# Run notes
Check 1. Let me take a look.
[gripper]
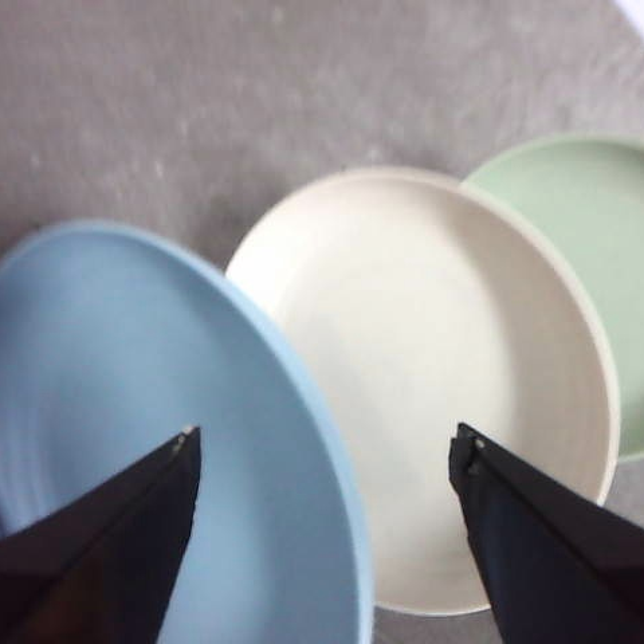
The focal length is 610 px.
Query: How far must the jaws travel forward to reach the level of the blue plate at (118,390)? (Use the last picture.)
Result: Roughly 0.091 m ahead of the tips.
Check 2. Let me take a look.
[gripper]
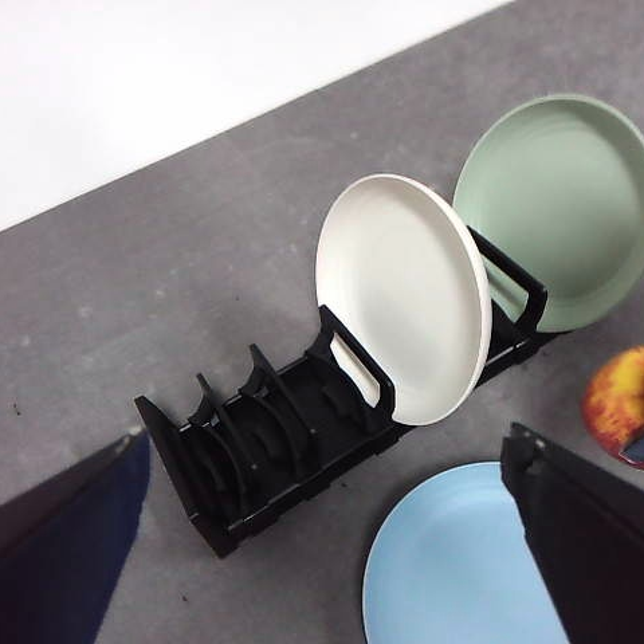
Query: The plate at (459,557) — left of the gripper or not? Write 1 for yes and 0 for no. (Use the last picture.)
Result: 0
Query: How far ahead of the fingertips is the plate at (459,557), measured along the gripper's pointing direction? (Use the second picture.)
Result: 0.246 m from the fingertips.
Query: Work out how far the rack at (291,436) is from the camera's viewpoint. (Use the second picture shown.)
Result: The depth is 0.508 m.
